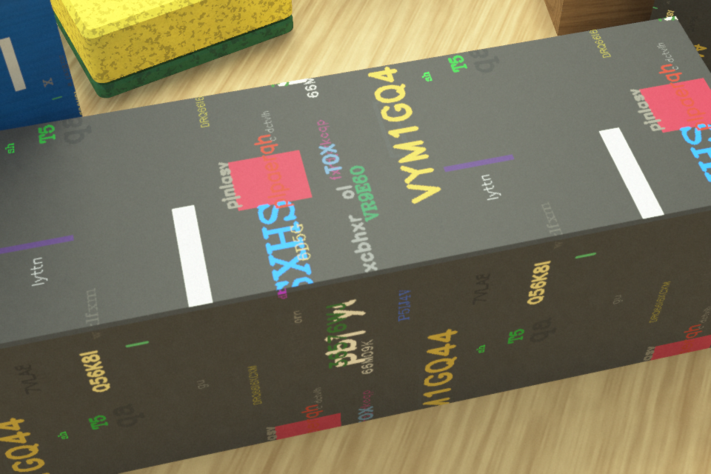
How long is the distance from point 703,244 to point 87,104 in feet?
0.688

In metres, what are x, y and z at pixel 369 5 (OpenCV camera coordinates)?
(0.005, -0.084, 0.414)

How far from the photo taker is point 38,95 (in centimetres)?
28.7

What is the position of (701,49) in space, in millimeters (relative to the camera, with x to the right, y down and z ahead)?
(111, -60, 366)

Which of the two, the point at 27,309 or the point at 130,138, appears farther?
the point at 130,138

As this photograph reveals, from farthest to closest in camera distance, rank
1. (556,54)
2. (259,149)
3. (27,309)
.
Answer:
(556,54)
(259,149)
(27,309)

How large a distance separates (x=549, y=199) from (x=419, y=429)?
0.077 meters

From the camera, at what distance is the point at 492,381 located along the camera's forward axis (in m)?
0.307

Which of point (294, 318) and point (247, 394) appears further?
point (247, 394)

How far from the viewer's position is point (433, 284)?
0.265 m

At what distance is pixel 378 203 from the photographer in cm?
26.9

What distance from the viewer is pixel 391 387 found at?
297mm

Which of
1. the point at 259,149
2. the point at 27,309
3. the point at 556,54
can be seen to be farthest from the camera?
the point at 556,54

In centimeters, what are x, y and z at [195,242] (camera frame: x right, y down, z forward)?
(-3.7, 0.1, 26.2)

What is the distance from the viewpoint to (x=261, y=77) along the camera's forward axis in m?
0.392

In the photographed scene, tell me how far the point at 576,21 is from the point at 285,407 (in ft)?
0.611

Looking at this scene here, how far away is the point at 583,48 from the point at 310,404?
11.8cm

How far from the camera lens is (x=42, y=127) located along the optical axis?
0.936 ft

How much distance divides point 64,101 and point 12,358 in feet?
0.244

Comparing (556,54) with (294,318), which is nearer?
(294,318)

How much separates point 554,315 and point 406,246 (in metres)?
0.050

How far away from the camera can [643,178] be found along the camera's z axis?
0.273m

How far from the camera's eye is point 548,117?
0.937 feet
